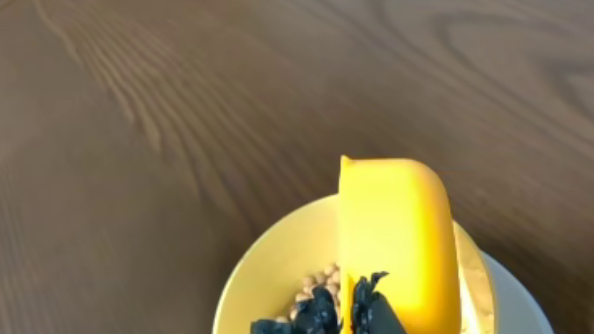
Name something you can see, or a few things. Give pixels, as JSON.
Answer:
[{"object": "bright yellow plastic scoop", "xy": [402, 244]}]

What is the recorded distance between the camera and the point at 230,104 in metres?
0.462

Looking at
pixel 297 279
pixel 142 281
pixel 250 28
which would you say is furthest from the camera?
pixel 250 28

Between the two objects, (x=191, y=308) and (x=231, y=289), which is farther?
(x=191, y=308)

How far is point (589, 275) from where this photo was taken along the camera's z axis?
0.269 meters

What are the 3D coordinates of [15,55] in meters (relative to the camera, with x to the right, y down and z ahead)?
(-0.346, -0.138, 0.662)

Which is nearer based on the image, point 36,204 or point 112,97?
point 36,204

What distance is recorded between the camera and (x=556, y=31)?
0.387 m

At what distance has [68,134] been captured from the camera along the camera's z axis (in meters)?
0.514

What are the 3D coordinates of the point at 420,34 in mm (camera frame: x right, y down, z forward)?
(106, -113, 437)

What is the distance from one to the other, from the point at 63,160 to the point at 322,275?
0.319 meters

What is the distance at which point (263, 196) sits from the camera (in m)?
0.381

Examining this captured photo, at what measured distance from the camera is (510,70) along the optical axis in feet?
1.238

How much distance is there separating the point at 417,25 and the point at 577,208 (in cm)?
22.0

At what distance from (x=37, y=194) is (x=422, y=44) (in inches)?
14.00

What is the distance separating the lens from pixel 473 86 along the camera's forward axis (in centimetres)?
38.1

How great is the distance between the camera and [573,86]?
13.74 inches

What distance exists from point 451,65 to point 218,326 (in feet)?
0.899
